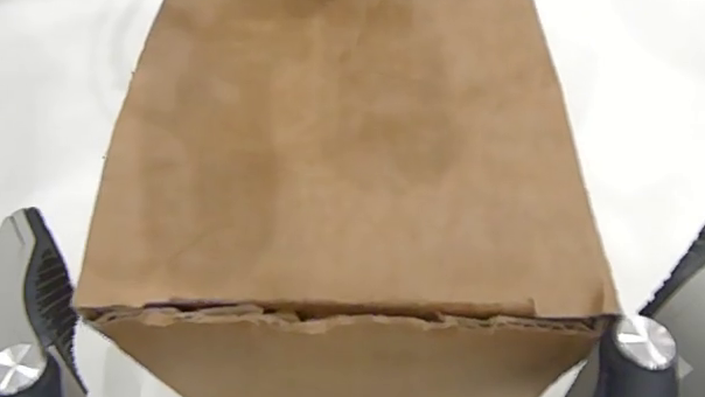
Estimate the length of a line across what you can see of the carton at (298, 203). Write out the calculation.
Real size ≈ 7.8 cm
Edges: (96, 201), (591, 207)
Size in the image = sqrt((591 - 96)^2 + (207 - 201)^2) = 495 px
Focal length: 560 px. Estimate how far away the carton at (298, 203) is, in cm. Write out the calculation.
Distance = focal length * real size / size in the image = 560 * 7.8 / 495 = 8.8 cm
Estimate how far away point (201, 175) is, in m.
0.091
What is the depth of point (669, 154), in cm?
19.0
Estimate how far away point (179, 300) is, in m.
0.083
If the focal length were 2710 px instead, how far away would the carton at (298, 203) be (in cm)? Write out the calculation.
Distance = focal length * real size / size in the image = 2710 * 7.8 / 495 = 42.7 cm
